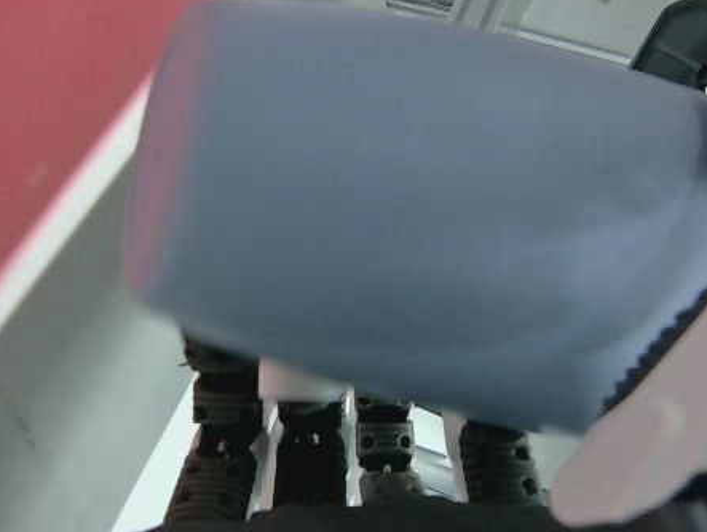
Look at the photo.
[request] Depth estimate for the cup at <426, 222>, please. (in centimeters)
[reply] About 10.1 centimeters from the camera.
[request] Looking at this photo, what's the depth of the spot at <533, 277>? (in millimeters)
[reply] It's roughly 101 millimeters from the lens.
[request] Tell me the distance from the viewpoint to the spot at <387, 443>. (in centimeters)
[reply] 19.2 centimeters from the camera.
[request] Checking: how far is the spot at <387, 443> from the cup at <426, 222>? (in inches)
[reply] My estimate is 4.1 inches.
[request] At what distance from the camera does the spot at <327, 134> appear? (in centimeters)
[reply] The depth is 10.2 centimeters.
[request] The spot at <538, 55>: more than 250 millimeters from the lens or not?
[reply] No
